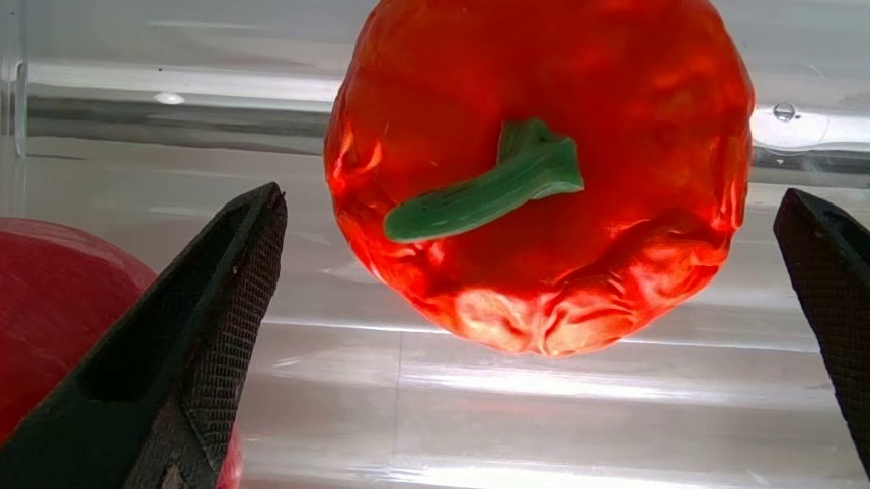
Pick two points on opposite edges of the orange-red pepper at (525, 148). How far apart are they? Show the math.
Actual size ≈ 7.4 cm
Opposite edges: (358, 256), (721, 22)
Apparent size = √((721 − 358)² + (256 − 22)²) = 432 px
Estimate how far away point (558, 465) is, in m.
0.179
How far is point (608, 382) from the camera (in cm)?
17.7
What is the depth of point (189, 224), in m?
0.175
